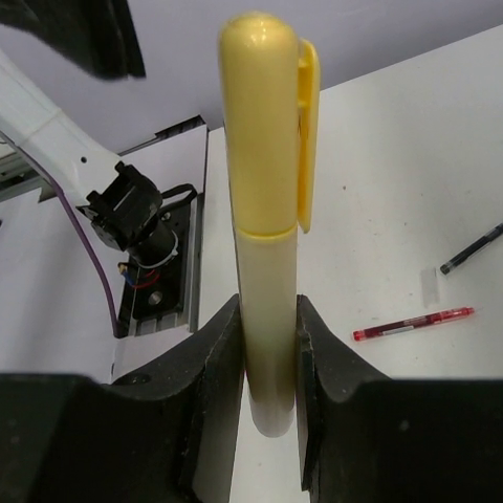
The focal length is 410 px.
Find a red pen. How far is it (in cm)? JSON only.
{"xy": [434, 319], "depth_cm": 39.3}
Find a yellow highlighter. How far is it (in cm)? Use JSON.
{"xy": [269, 67], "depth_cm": 6.7}
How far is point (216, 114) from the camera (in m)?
0.778
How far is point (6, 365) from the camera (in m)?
0.566
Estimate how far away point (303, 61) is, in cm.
7.5
